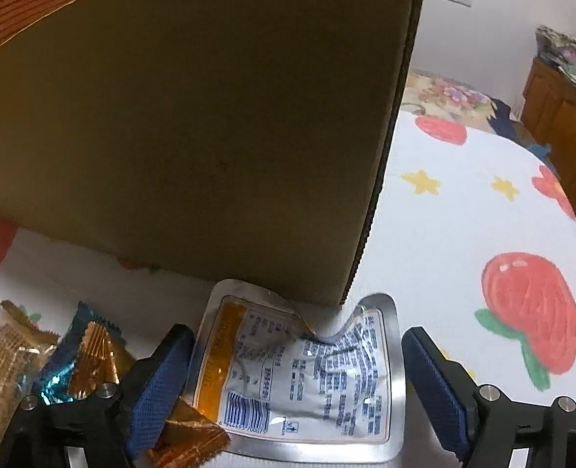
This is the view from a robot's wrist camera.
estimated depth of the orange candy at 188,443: 3.2 inches
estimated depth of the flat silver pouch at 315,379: 3.8 inches
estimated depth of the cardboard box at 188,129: 2.6 inches
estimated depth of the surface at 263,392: 3.7 inches
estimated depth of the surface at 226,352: 4.1 inches
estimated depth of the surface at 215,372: 3.9 inches
